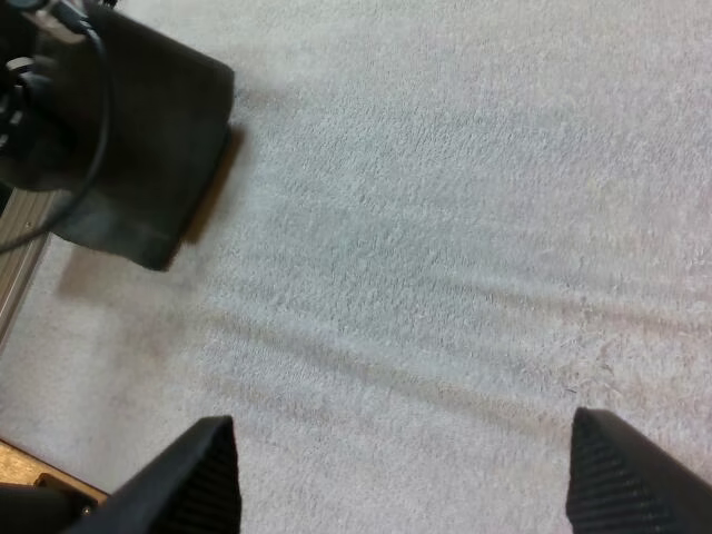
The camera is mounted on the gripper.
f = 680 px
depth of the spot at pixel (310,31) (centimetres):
56.7
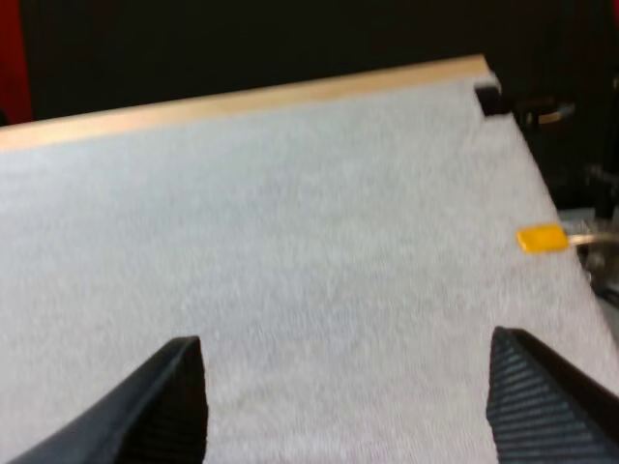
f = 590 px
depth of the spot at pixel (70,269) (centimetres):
52.5
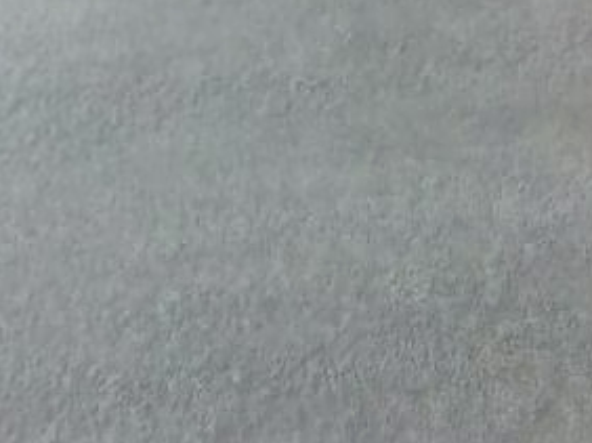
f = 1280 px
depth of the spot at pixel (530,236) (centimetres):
42.8
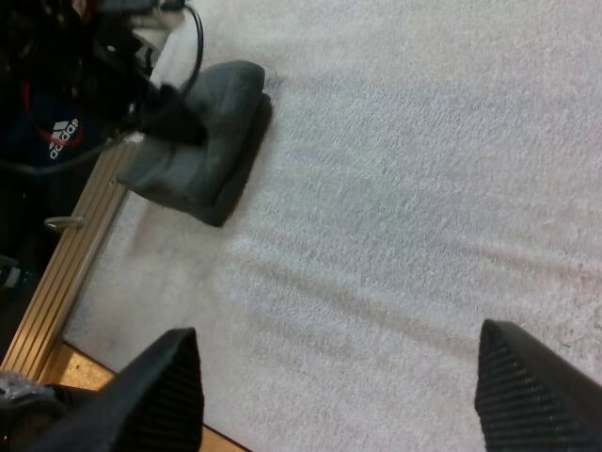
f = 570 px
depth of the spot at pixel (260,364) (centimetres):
48.0
